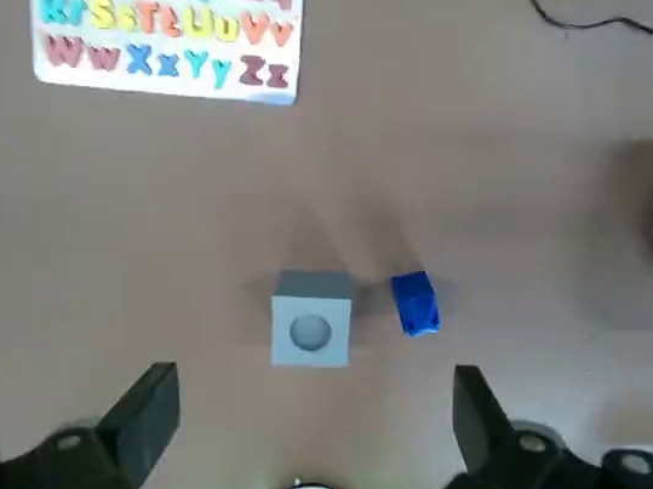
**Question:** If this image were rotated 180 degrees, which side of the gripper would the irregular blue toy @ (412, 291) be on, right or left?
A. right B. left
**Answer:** B

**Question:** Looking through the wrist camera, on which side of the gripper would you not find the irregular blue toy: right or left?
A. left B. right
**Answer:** A

